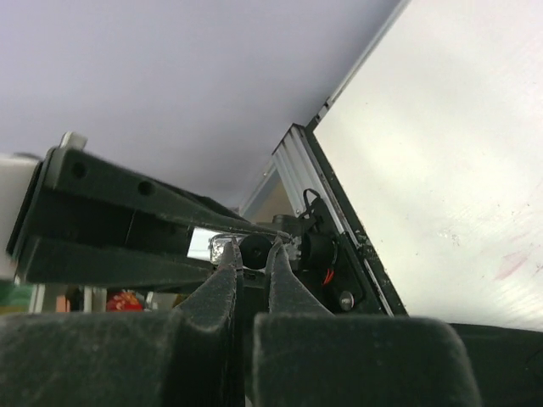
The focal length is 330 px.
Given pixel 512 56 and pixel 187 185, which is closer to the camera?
pixel 512 56

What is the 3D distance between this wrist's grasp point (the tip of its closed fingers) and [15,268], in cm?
11.8

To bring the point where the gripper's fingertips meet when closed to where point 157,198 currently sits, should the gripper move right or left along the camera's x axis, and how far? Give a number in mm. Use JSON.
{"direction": "left", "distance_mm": 55}

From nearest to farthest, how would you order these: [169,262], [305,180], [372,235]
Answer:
[169,262]
[372,235]
[305,180]

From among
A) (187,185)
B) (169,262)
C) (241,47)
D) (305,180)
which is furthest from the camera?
(187,185)

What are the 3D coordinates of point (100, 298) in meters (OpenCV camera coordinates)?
(-1.012, 0.547, 1.929)

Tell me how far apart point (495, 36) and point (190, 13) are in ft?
1.33

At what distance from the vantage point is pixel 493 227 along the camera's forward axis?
0.36 meters

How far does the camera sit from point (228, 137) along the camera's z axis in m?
0.69

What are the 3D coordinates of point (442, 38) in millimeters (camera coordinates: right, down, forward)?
(228, -225, 444)

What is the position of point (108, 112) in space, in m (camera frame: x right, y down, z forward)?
(-0.289, -0.162, 0.576)

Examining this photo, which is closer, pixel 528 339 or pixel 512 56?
pixel 528 339

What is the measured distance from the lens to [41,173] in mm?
159

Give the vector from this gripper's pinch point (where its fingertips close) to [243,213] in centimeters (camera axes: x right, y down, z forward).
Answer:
(-6.8, 0.0, 68.5)

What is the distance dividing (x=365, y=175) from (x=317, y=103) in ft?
0.76

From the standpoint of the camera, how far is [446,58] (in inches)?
17.13

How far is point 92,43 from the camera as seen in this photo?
485 mm

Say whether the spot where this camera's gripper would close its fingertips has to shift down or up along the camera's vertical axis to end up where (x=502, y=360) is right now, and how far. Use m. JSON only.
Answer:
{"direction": "down", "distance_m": 0.125}

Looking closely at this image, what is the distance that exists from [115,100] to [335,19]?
0.40 m

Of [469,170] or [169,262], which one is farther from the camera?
[469,170]

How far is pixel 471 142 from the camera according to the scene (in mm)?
393

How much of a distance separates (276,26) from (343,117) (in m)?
0.19

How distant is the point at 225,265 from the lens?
4.50 inches

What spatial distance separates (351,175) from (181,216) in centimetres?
41.8

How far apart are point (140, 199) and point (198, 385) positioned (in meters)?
0.14

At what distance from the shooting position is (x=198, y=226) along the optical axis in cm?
17.8

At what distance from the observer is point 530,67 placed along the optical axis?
35.2cm
